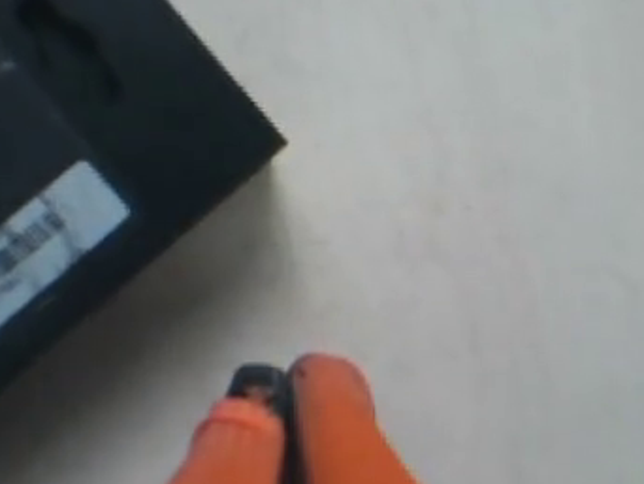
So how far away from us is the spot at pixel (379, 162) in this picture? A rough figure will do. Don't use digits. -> One hundred thirty-nine millimetres
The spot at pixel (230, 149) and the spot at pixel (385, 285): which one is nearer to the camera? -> The spot at pixel (230, 149)
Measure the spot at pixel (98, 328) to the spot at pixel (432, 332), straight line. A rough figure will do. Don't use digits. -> Forty-nine millimetres
